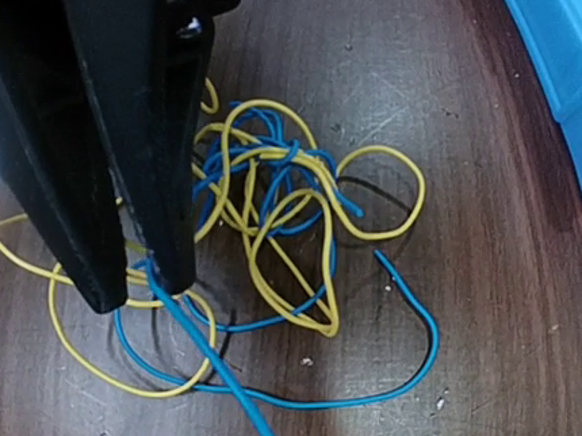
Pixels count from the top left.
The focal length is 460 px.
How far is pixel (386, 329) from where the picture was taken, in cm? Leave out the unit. 15.7
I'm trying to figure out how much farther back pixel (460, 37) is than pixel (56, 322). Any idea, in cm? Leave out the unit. 3.1
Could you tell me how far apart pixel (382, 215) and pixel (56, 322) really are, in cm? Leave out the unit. 13.6
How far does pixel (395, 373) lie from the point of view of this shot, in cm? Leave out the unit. 15.2
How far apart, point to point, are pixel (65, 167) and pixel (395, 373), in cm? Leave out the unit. 12.4
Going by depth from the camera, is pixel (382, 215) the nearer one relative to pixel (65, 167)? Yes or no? no
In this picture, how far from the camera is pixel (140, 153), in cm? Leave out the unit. 8.0
